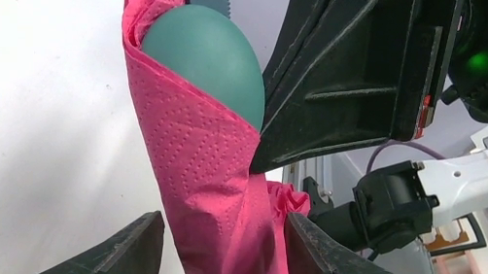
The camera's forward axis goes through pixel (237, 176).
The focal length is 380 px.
Query: Compute the position of the roll relative to the camera in cm. Axis convention: x right, y down, z forward.
Result: (-0.6, 0.7, 11.2)
